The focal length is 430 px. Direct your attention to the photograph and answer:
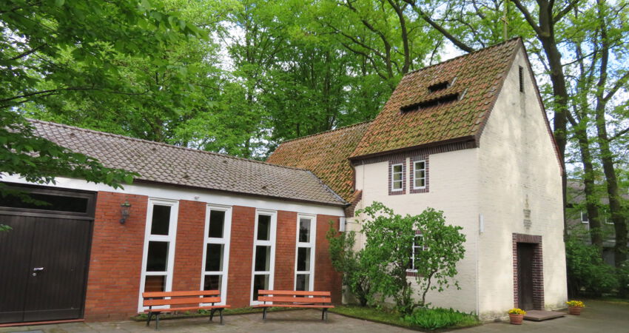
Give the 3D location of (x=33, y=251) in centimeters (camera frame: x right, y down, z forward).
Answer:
(-607, 185, 937)

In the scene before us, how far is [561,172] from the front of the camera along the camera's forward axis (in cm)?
1596

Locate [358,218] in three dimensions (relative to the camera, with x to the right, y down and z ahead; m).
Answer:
(1.55, 1.83, 15.25)

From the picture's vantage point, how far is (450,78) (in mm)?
15445

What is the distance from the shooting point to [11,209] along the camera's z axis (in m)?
9.19

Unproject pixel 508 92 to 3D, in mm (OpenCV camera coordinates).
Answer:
(6239, -2365, 13930)

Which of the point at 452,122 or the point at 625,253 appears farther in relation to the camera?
the point at 625,253

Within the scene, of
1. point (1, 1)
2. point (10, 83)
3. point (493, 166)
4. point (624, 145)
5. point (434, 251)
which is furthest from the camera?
point (624, 145)

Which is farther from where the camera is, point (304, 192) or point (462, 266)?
point (304, 192)

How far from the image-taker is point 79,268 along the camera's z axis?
32.3 ft

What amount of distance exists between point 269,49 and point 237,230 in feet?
66.7

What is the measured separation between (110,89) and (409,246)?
27.7 ft

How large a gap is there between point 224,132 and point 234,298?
12.5m

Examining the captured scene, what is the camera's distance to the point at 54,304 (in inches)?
373

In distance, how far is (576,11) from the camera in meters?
23.4

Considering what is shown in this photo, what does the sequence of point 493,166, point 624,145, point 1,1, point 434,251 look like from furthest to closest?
1. point 624,145
2. point 493,166
3. point 434,251
4. point 1,1

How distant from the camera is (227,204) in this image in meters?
12.5

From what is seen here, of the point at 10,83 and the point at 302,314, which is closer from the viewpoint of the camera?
the point at 10,83

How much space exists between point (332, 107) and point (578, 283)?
17.7 metres

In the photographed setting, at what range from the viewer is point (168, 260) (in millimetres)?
11188

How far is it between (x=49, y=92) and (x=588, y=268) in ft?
66.2

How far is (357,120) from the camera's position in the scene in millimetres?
28859

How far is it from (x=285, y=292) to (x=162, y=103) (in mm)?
7783
